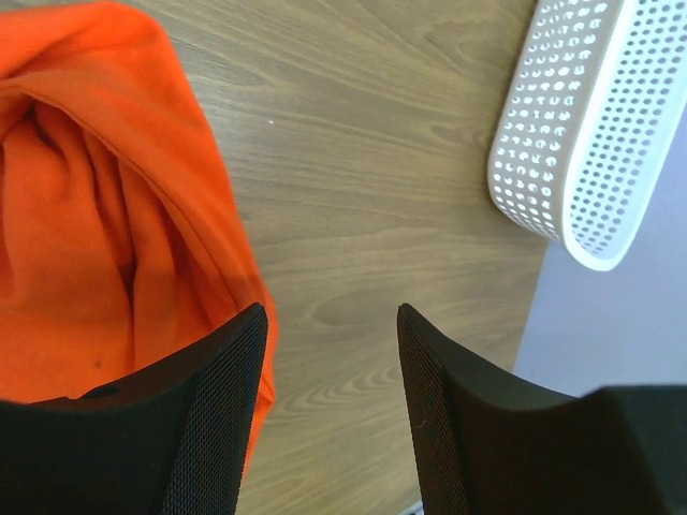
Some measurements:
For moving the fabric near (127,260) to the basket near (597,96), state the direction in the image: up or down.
Up.

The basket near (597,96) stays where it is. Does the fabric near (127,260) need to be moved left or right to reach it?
Right.

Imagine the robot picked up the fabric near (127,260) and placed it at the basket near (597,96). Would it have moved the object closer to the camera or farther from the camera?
Farther.

